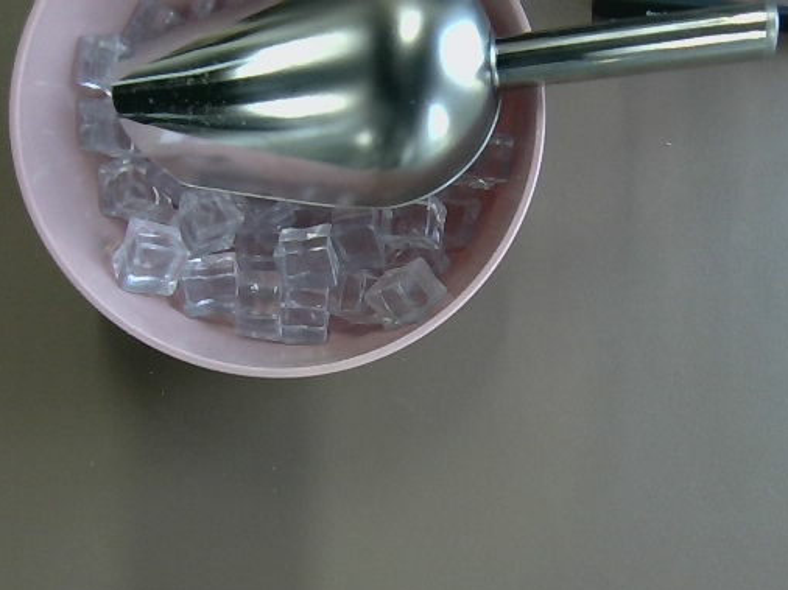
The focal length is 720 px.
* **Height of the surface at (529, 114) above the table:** 9.0 centimeters
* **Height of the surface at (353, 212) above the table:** 6.8 centimeters
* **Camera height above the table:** 36.3 centimeters
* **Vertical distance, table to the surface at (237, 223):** 5.9 centimeters
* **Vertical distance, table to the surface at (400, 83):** 11.4 centimeters
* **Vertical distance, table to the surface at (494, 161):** 6.7 centimeters
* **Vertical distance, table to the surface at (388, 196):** 8.9 centimeters
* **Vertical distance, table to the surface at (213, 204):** 6.2 centimeters
